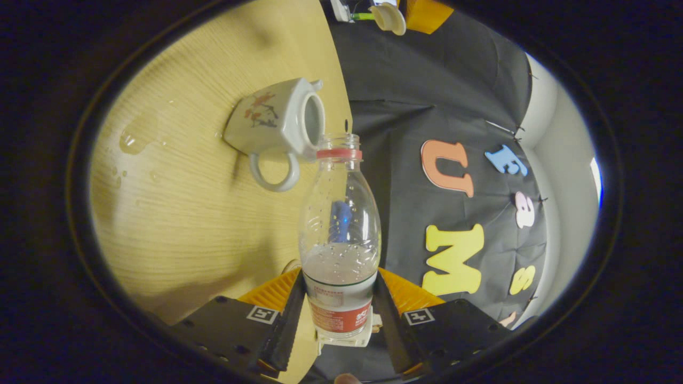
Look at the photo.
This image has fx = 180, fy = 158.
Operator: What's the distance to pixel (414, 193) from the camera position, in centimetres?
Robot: 65.8 cm
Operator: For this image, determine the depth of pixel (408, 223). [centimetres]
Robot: 61.6 cm
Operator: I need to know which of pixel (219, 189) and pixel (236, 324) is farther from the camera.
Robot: Pixel (219, 189)
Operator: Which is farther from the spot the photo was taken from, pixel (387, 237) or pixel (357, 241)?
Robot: Pixel (387, 237)
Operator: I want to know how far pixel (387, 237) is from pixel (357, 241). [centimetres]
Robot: 53.7 cm
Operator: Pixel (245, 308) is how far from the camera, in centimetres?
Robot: 6.6 cm
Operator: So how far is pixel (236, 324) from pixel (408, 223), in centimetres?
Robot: 64.3 cm
